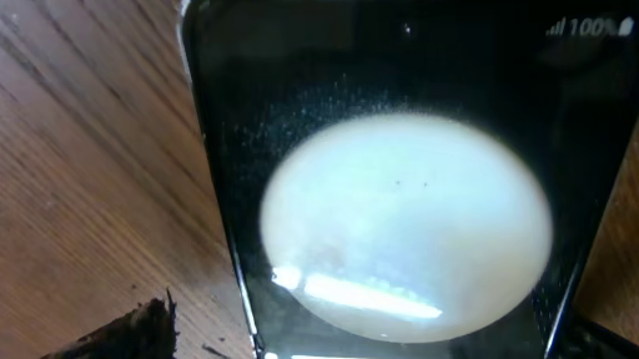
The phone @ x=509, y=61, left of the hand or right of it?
Right
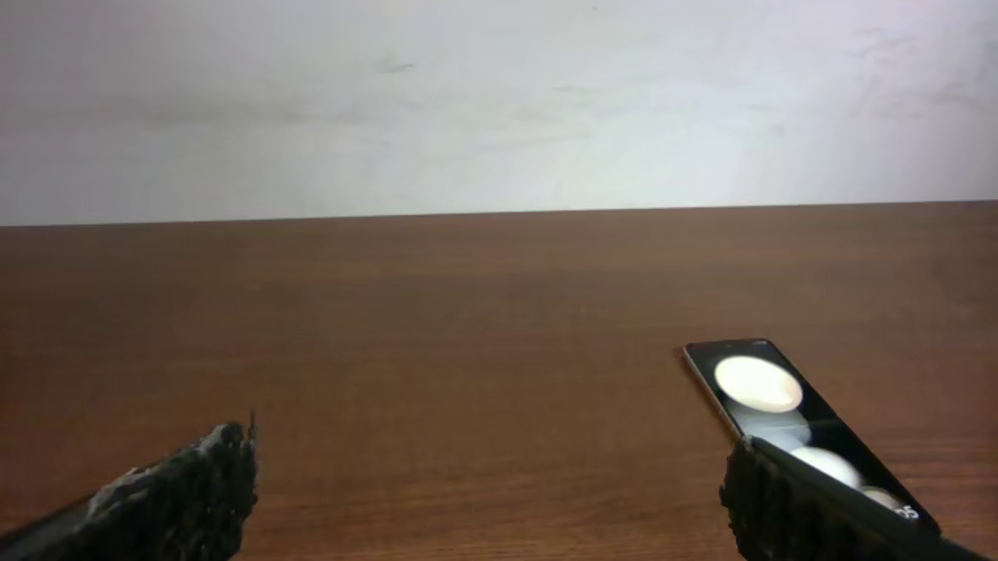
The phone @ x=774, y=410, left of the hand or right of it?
Right
